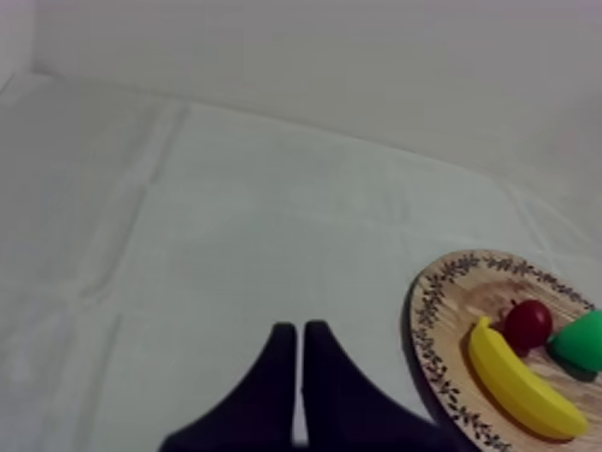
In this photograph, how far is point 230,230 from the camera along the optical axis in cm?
44.5

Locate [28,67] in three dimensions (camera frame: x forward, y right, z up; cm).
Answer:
(60.3, -42.3, 24.8)

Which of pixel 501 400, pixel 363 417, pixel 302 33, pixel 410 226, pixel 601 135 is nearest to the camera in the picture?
pixel 363 417

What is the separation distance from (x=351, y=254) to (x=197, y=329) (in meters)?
0.189

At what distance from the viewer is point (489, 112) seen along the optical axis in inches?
27.20

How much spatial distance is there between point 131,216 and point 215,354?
17.0 centimetres

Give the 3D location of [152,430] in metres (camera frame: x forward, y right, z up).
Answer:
(0.260, -0.093, -0.128)

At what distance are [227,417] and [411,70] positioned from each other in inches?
26.17

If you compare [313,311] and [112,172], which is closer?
[313,311]

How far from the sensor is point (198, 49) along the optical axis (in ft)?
2.040

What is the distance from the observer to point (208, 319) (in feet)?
1.145

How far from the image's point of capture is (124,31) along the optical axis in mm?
599

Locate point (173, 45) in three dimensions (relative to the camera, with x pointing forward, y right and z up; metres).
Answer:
(0.615, -0.182, 0.261)

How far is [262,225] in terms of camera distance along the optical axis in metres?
0.467

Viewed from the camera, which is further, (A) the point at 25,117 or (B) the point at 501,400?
(A) the point at 25,117

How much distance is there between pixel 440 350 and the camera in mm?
380

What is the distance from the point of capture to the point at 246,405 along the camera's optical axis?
0.249 feet

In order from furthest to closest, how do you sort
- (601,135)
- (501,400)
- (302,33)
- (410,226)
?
(601,135)
(302,33)
(410,226)
(501,400)

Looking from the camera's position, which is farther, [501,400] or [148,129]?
[148,129]

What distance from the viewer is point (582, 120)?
0.708m

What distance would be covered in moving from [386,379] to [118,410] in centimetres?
20.2

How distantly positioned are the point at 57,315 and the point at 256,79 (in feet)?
1.510

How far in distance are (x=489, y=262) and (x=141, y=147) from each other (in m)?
0.432
